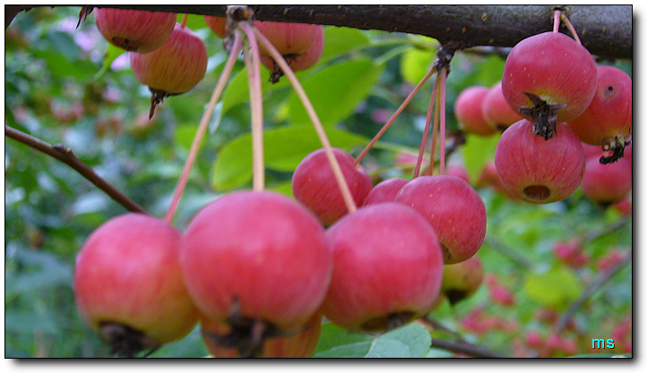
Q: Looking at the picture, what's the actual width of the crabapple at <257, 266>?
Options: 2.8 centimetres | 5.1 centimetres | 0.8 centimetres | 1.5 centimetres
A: 2.8 centimetres
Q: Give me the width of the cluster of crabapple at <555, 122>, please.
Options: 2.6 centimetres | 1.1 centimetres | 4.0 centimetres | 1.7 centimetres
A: 4.0 centimetres
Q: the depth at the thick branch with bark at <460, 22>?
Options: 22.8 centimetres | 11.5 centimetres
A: 22.8 centimetres
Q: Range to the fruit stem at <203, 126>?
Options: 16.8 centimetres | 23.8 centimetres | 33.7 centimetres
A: 16.8 centimetres
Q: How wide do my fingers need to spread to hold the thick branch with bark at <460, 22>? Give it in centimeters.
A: 1.1 centimetres.
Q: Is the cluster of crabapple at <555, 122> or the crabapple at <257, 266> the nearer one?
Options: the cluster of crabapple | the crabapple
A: the crabapple
